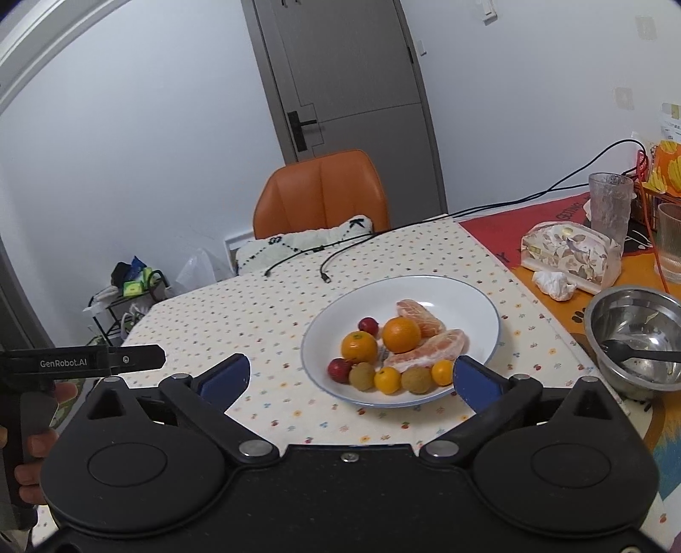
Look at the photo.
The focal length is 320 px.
Estimate the distance from the camera to the pale pink peeled pomelo segment near [430, 349].
A: 0.296 m
B: 1.097 m
C: 0.570 m
D: 0.154 m
-> A
Find the distance between the spotted tablecloth near [264, 314] and the camera.
A: 0.102 m
B: 0.225 m
C: 0.492 m
-> C
Is it the case that the point at [554, 513] is closer to the camera than the grey door near [349, 76]?
A: Yes
B: No
-> A
I need to know which of the floral tissue holder near [570, 252] and the orange chair near [319, 191] is farther from the camera.
A: the floral tissue holder
B: the orange chair
-> B
The dark red fruit near [339, 369] or the point at [322, 41]: which one is farther away from the camera?
A: the dark red fruit near [339, 369]
B: the point at [322, 41]
-> B
